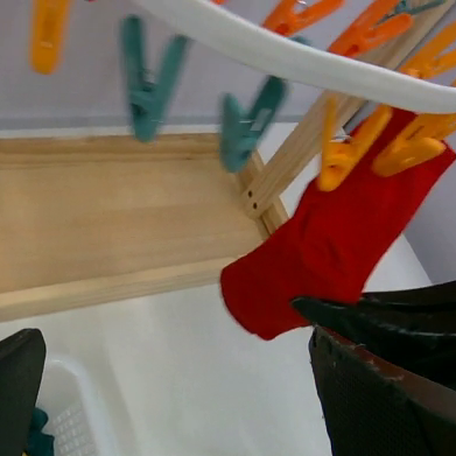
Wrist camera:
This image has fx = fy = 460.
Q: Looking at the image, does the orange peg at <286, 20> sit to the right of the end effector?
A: Yes
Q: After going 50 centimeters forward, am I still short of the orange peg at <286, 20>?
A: No
